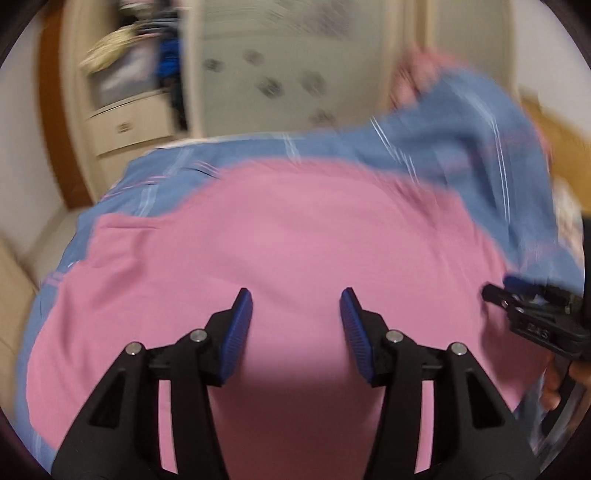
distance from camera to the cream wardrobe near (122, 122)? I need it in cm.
Maybe 67.1 cm.
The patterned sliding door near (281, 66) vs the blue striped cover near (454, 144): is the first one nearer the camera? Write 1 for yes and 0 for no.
0
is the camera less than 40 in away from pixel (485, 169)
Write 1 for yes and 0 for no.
1
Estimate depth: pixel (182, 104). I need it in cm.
Its depth is about 69.0 cm.
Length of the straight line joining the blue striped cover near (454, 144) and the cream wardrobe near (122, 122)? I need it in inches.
I get 47.5 in.
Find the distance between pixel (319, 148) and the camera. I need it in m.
Looks like 0.566 m.
